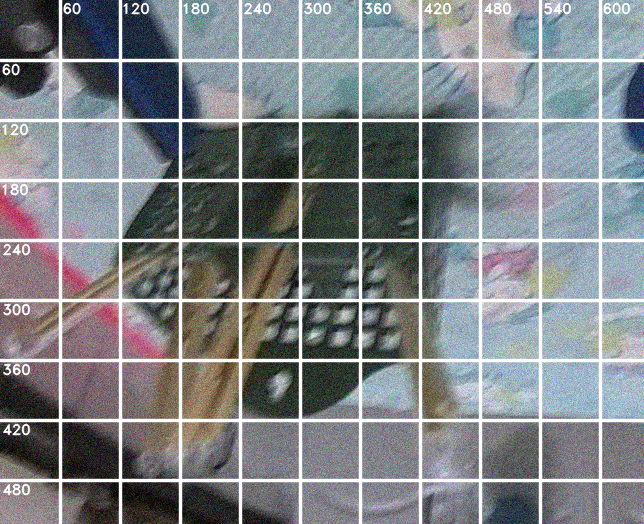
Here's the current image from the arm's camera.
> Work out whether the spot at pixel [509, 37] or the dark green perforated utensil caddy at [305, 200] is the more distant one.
dark green perforated utensil caddy at [305, 200]
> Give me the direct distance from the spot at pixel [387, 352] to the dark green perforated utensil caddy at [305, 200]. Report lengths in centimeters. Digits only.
9.4
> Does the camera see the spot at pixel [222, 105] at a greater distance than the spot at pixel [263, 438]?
No
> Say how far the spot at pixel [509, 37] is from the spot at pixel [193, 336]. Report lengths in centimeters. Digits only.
24.1
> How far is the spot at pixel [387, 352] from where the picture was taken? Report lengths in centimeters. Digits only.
28.3
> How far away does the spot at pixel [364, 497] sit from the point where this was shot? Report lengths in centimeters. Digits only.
129.5
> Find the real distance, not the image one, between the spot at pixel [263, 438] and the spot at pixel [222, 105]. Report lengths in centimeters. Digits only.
107.3
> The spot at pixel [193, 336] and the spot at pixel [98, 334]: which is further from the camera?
spot at pixel [98, 334]
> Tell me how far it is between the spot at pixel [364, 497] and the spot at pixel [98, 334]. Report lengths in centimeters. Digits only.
85.9
